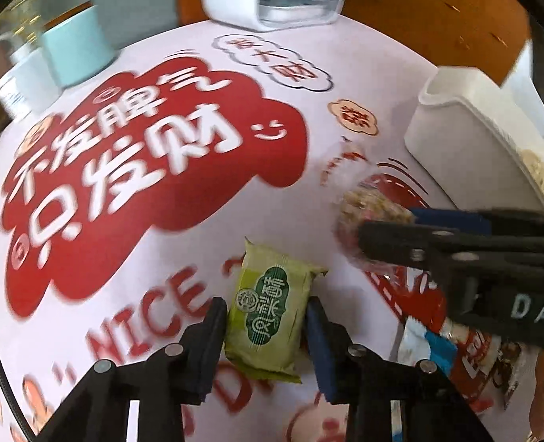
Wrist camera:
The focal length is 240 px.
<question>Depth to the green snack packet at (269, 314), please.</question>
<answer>I'd estimate 106 mm.</answer>
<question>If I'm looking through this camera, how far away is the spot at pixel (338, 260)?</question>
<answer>Approximately 149 mm.</answer>
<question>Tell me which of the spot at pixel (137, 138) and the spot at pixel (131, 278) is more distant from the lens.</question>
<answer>My answer is the spot at pixel (137, 138).</answer>
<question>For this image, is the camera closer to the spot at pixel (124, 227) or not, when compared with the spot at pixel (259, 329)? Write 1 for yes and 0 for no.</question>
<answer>0</answer>
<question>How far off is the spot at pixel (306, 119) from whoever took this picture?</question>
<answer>It's roughly 209 mm from the lens.</answer>
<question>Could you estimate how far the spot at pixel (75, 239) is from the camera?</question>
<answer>Approximately 139 mm.</answer>
